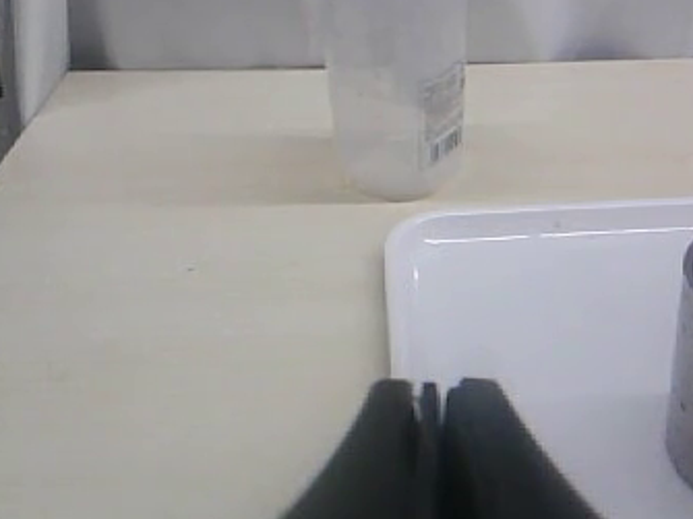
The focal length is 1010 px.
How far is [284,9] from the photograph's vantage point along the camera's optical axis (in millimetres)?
662

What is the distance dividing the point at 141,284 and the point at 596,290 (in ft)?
0.688

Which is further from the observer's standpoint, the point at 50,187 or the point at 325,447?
the point at 50,187

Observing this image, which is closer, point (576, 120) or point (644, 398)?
point (644, 398)

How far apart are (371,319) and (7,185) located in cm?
23.9

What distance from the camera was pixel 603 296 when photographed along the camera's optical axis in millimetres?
447

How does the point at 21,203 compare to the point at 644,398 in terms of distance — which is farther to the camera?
the point at 21,203

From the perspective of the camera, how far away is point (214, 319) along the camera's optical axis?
0.459 m

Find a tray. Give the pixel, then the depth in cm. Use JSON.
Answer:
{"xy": [505, 298], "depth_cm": 45.3}

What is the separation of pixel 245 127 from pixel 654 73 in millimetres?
267

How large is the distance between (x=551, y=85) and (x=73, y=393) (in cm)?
36.2

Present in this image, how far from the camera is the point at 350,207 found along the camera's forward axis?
53.0 centimetres

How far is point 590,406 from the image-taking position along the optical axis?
391 millimetres

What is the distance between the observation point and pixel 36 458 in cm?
39.6

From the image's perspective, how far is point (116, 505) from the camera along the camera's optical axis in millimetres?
371

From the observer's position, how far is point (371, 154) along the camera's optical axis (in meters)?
0.524

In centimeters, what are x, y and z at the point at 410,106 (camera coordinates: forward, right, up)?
(50.1, 3.2, 7.6)

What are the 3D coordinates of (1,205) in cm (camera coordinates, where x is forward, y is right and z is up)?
(55.6, -17.9, 2.9)
